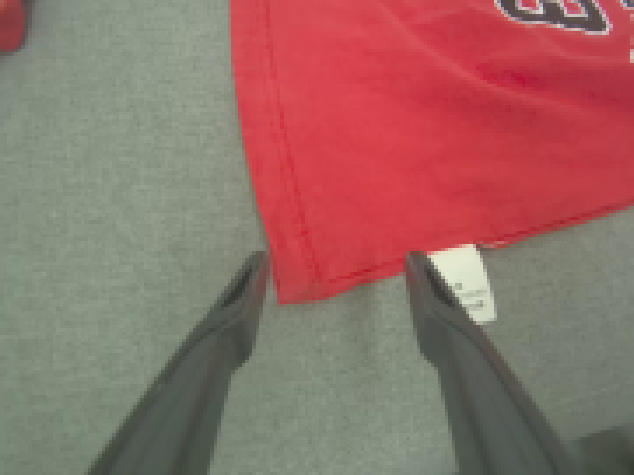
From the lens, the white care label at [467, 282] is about 12 centimetres away.
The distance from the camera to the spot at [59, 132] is 14 centimetres.
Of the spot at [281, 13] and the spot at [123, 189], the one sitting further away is the spot at [281, 13].
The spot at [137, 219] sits 13 centimetres from the camera.
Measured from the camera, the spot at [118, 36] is 15 centimetres away.
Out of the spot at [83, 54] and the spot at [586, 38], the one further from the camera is the spot at [586, 38].
